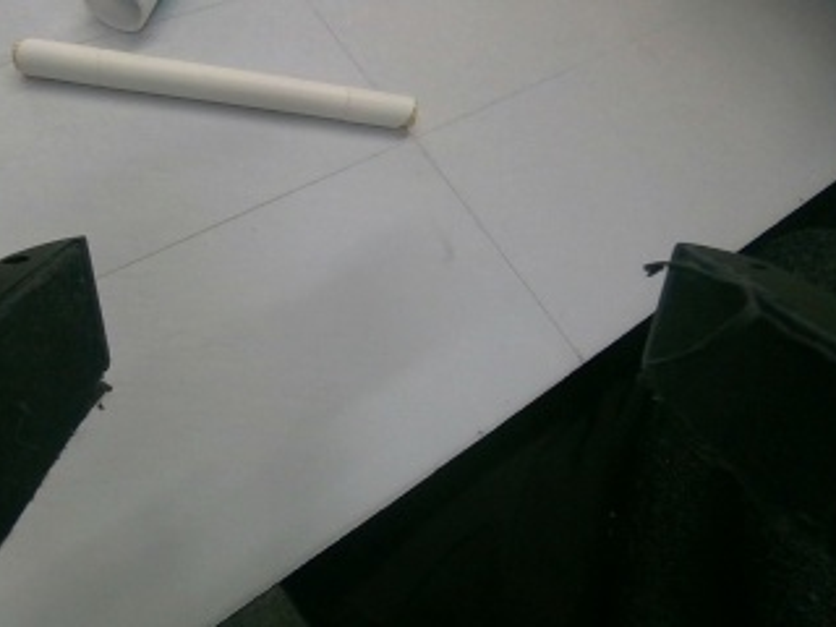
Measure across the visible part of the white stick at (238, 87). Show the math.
Physical span ≈ 14.5 cm
Edges: (13, 55), (414, 112)
Span in the image = √((414 - 13)² + (112 - 55)²) = 405 px
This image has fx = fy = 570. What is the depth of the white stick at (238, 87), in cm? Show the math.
Distance = focal length × physical span / span in the image = 570 × 14.5 / 405 = 20.4 cm
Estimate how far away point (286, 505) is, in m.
0.165
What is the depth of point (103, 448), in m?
0.161
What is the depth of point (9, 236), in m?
0.179
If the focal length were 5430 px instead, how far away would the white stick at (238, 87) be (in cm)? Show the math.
Distance = focal length × physical span / span in the image = 5430 × 14.5 / 405 = 194.4 cm
